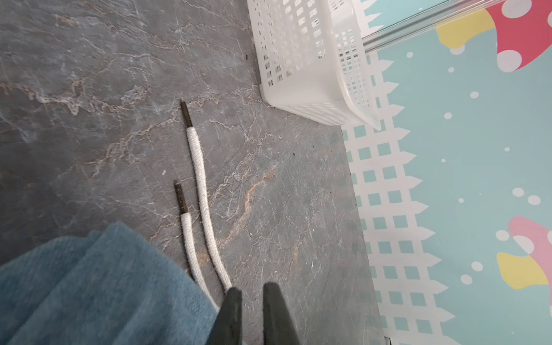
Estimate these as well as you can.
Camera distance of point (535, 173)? 0.591 m.
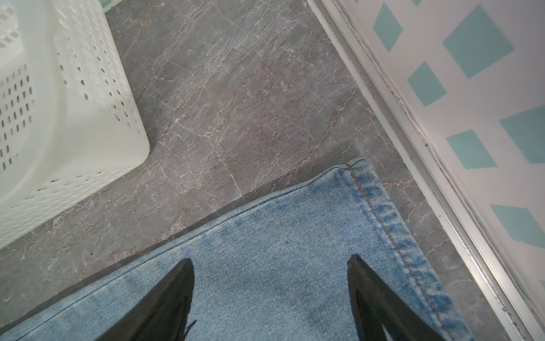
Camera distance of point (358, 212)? 0.154 m.
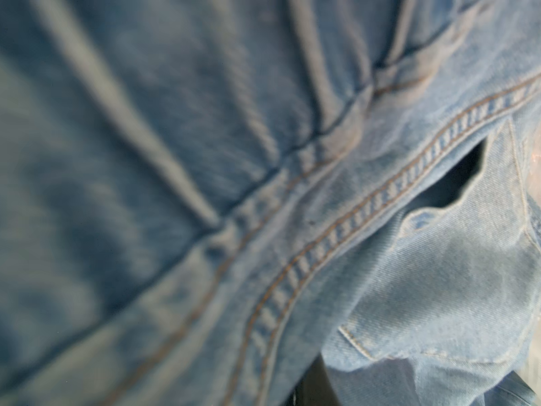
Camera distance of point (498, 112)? 0.076 m.
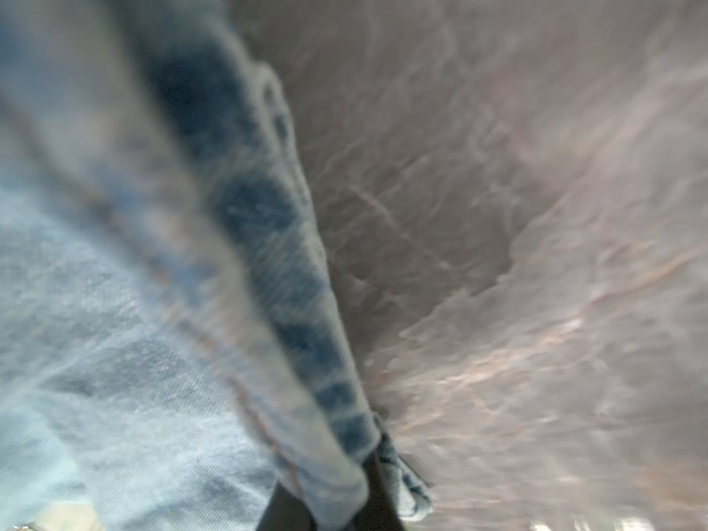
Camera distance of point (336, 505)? 0.061 m.
